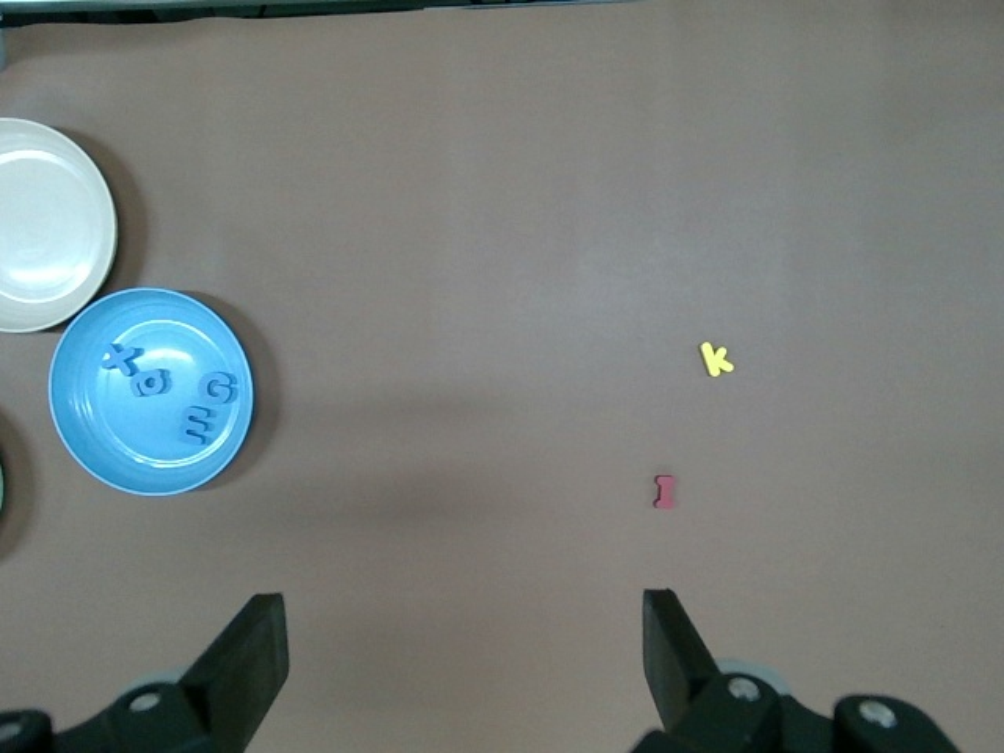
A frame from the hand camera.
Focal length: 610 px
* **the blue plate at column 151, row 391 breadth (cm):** 19.6
